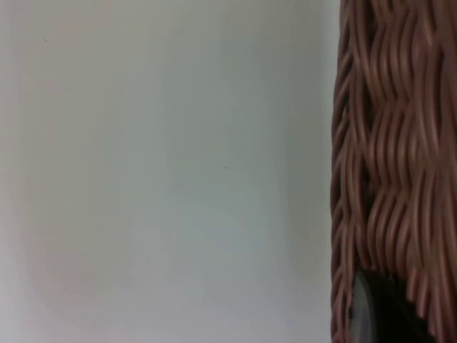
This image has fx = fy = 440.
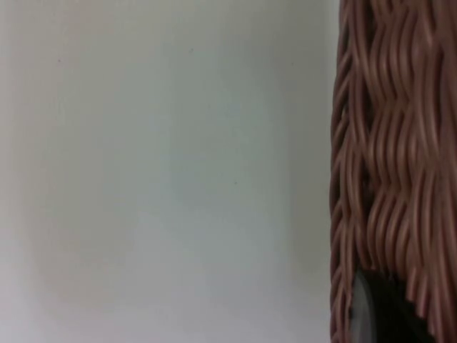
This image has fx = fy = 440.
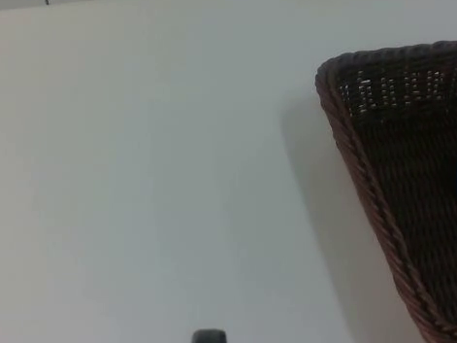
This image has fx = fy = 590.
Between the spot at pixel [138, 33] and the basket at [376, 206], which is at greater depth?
The spot at pixel [138, 33].
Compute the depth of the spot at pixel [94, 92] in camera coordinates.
62.1 cm.
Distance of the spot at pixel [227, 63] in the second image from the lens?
30.2 cm.
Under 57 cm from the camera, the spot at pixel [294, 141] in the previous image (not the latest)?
Yes.
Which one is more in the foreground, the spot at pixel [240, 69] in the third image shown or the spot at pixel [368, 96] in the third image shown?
The spot at pixel [368, 96] in the third image shown.
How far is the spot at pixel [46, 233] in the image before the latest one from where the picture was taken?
25.4 cm.
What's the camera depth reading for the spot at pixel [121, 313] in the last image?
44.2 cm.
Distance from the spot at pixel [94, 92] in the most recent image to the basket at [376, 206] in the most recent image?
33.0 cm.
